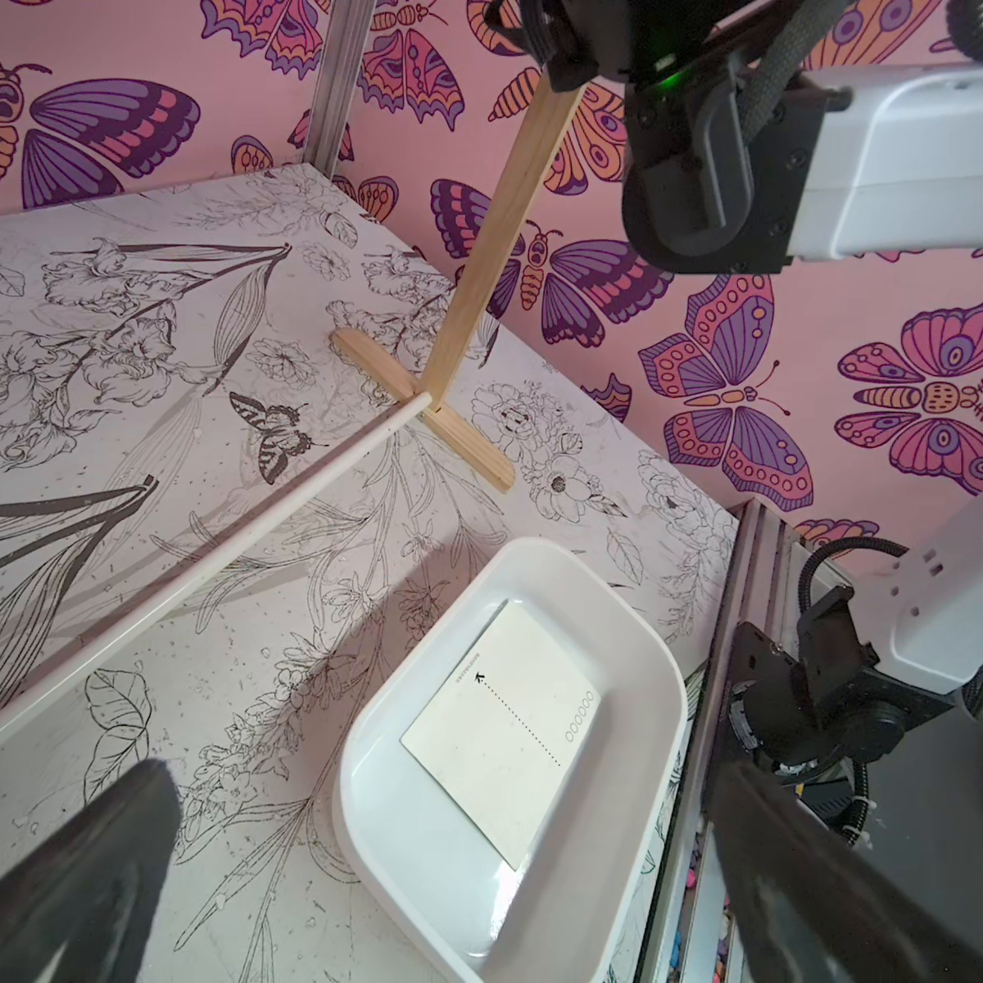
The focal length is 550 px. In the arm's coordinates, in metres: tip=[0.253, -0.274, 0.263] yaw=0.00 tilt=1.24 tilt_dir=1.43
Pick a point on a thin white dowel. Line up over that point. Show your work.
Thin white dowel: pixel (373, 435)
Where the gripper would land: (251, 943)
Gap right in the picture ≈ 0.022 m
Gap up in the picture ≈ 0.318 m
Picture right, in the arm's axes = (cos(yaw), sin(yaw)) = (cos(0.00), sin(0.00)) = (1.000, 0.000)
Picture up, in the arm's axes = (-sin(yaw), cos(yaw)) = (0.000, 1.000)
Move = gap right × picture right + gap up × picture up = 0.022 × (1.000, 0.000) + 0.318 × (0.000, 1.000) = (0.022, 0.318) m
Goal = tip + move = (0.253, -0.274) + (0.022, 0.318) = (0.275, 0.044) m
Length of the move = √(0.022² + 0.318²) = 0.319 m
Lined up before moving (within 0.02 m)? 0.319 ≥ 0.02, so no
